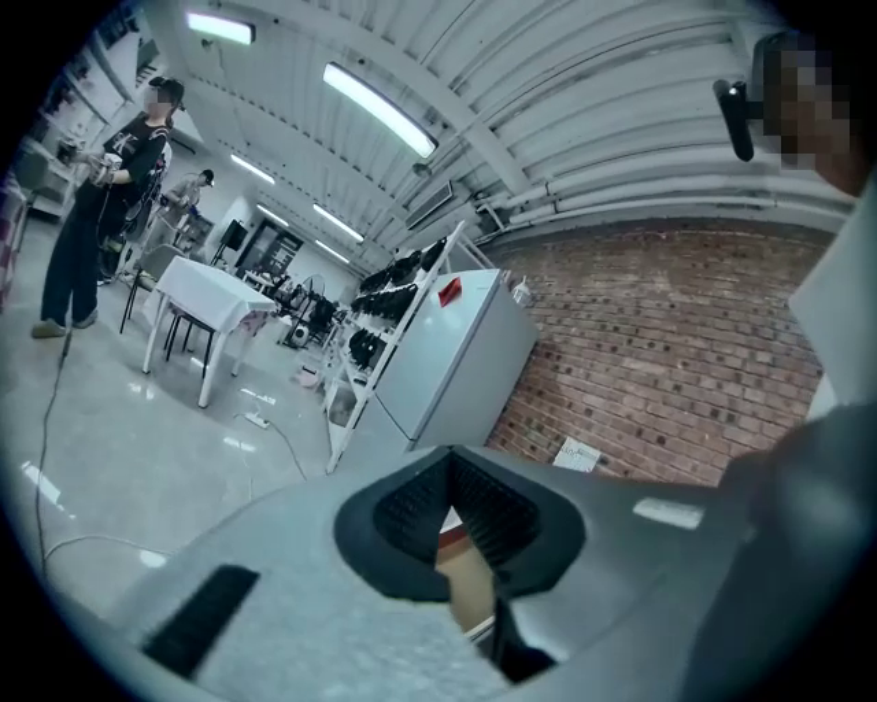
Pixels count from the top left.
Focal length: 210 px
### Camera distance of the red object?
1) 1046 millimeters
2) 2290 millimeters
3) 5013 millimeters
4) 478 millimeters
1

